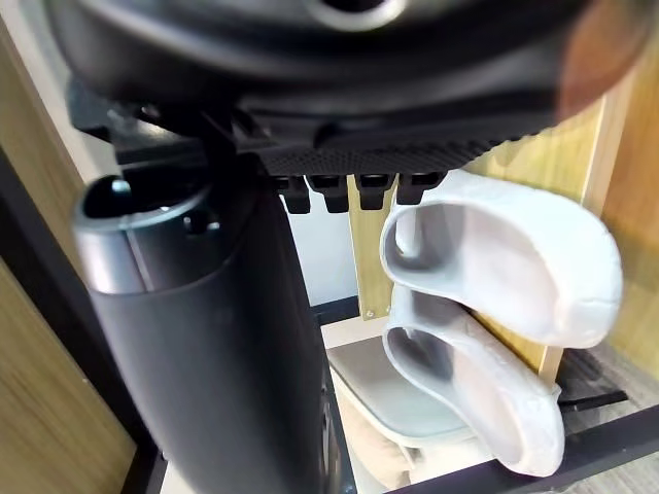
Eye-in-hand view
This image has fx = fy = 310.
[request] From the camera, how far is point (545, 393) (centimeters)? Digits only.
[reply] 19.7
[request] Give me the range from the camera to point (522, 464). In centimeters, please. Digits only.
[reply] 21.5
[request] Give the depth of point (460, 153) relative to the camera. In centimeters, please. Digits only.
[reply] 6.4
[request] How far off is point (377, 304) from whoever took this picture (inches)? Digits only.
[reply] 16.2
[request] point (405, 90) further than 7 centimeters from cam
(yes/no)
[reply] No
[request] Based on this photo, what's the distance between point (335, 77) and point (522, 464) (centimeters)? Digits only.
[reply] 27.6
